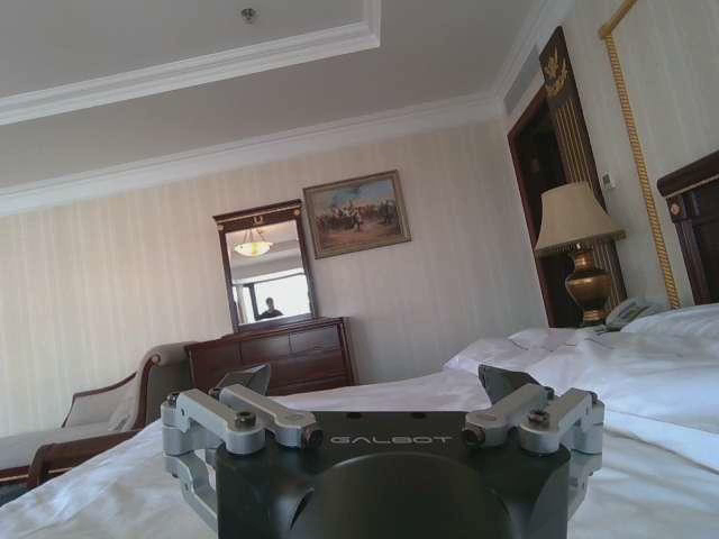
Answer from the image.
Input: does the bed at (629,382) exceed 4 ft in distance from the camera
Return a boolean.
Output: False
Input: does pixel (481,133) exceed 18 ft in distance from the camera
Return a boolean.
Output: False
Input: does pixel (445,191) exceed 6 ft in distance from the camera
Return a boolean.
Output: True
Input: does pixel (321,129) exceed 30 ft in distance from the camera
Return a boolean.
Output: False
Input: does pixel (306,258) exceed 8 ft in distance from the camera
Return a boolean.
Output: True
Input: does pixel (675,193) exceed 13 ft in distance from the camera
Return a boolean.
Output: False
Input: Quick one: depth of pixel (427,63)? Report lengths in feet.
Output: 9.9 ft.
